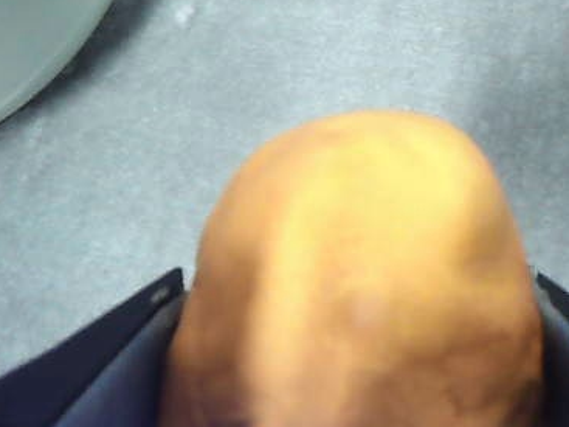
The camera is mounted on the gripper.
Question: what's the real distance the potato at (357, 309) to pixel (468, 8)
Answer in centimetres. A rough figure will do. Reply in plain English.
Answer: The segment joining the potato at (357, 309) and pixel (468, 8) has a length of 22 cm.

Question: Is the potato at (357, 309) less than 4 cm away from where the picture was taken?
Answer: nope

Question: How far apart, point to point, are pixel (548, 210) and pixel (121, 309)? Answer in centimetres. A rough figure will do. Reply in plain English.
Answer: A straight line from pixel (548, 210) to pixel (121, 309) would be 19 cm long.

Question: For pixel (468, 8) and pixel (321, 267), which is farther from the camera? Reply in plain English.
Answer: Of pixel (468, 8) and pixel (321, 267), the more distant from the viewpoint is pixel (468, 8).

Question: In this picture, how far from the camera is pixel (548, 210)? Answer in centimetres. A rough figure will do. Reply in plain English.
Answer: From the viewpoint of this photo, pixel (548, 210) is 26 cm away.

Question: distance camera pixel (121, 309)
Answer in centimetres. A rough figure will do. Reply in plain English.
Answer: The distance from the camera to pixel (121, 309) is 11 cm.

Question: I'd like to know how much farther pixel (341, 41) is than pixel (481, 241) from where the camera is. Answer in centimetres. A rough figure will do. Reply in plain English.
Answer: Behind pixel (481, 241), at a greater camera distance, sits pixel (341, 41), by 19 cm.

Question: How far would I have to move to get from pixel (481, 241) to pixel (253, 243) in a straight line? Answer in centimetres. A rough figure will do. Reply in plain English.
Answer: The segment joining pixel (481, 241) and pixel (253, 243) has a length of 3 cm.

